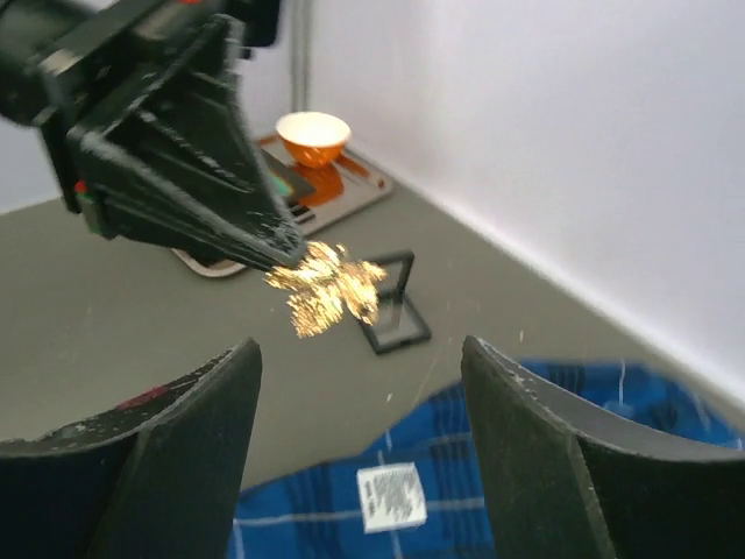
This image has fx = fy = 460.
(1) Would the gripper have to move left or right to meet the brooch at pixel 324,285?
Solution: left
